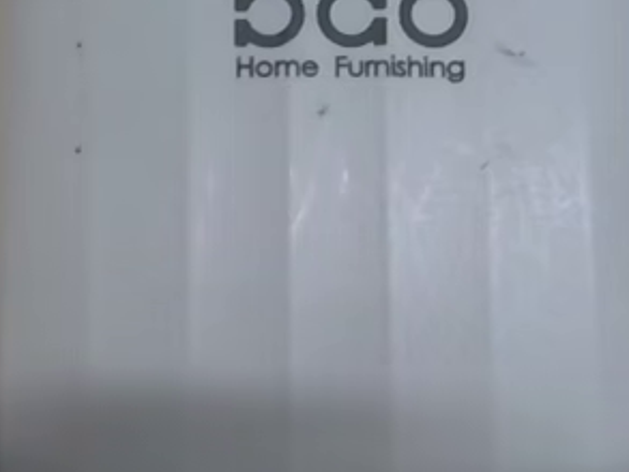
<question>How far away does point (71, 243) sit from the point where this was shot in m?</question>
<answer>0.066 m</answer>
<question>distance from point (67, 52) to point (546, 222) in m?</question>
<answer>0.041 m</answer>
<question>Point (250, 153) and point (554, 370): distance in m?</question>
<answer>0.029 m</answer>
